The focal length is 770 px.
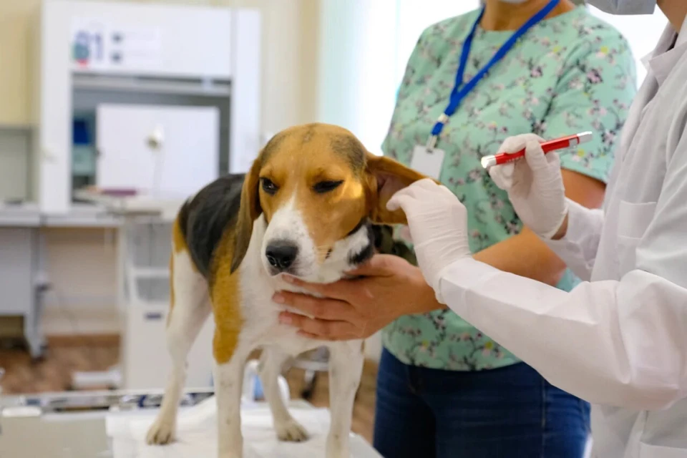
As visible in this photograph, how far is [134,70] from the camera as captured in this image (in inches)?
221

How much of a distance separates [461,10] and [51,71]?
3.03 metres

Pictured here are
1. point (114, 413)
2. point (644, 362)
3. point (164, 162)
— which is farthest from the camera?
point (164, 162)

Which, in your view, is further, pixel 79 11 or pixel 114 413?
pixel 79 11

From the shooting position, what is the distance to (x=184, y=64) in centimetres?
568

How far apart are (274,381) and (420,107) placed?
612 mm

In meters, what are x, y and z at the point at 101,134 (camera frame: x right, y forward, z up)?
(-1.73, 5.54, 0.67)

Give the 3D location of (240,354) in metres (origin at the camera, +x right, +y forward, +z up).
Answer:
(-0.17, 1.24, -0.20)

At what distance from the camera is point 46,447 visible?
1525mm

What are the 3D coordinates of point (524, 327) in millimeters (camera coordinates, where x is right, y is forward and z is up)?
(202, 864, -110)

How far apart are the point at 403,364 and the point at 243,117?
465 cm

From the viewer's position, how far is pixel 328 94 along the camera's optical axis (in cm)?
550

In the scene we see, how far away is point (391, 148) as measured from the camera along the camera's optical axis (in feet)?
5.06

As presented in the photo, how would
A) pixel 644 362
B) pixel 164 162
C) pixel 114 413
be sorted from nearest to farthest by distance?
pixel 644 362
pixel 114 413
pixel 164 162

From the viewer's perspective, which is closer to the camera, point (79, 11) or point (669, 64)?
point (669, 64)

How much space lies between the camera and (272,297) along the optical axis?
1215mm

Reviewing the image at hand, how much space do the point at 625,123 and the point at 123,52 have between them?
4.95 m

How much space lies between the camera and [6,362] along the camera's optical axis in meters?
5.21

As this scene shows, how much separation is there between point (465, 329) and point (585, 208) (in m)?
0.30

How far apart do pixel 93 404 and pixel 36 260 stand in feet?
13.2

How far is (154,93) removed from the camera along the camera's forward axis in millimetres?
6000

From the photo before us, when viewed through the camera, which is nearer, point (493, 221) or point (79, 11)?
point (493, 221)

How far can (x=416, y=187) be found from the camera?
110 cm
